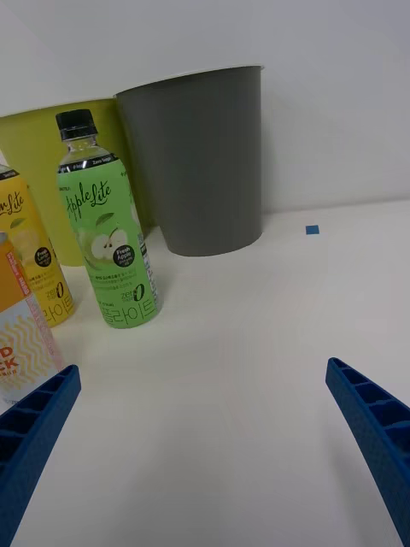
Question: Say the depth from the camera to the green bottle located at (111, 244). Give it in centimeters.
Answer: About 31 cm.

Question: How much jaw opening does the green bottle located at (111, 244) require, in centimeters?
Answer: 6 cm

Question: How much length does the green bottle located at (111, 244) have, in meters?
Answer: Probably 0.20 m.

